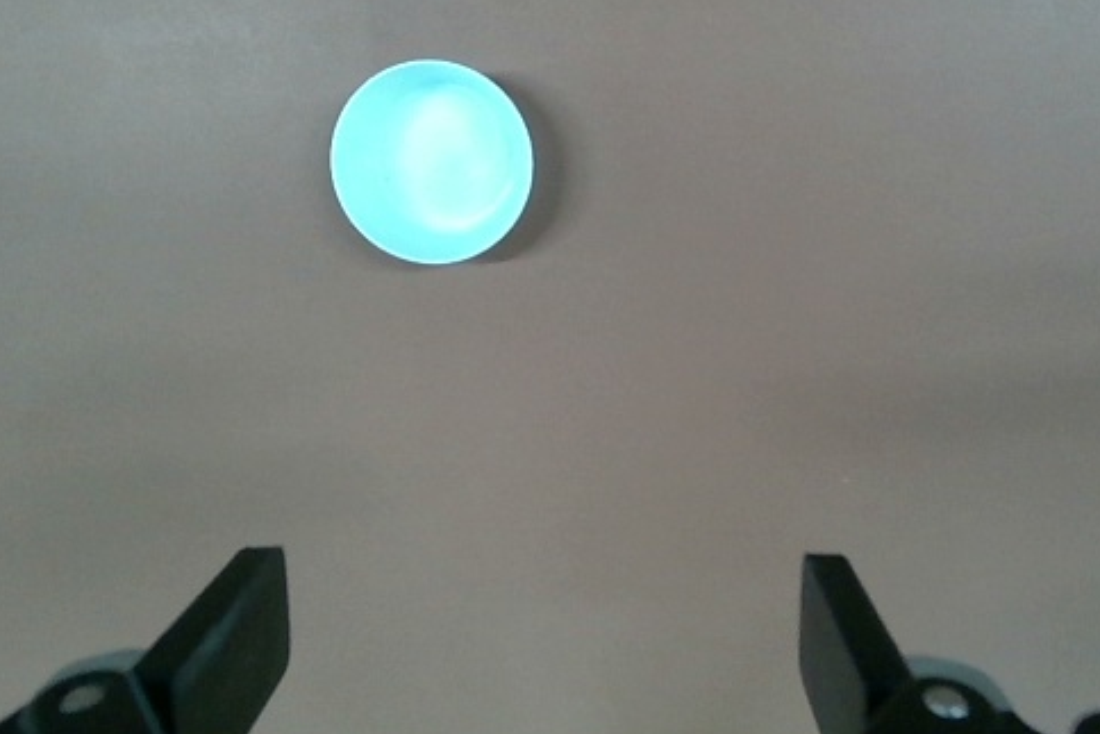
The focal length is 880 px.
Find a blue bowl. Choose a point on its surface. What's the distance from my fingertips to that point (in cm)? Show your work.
Where the fingertips would meet: at (552, 573), depth ≈ 16.4 cm
Blue bowl: at (430, 137), depth ≈ 55.4 cm
Ahead = object depth - fingertip depth = 55.4 - 16.4 = 39.0 cm
Right of the fingertips ≈ -10.2 cm
Down from the fingertips ≈ -13.3 cm
Distance = sqrt(ahead^2 + right^2 + down^2) = sqrt(39.0^2 + (-10.2)^2 + (-13.3)^2) = 42.4 cm
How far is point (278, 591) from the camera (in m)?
0.146
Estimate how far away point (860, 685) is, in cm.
11.4
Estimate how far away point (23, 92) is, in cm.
56.7
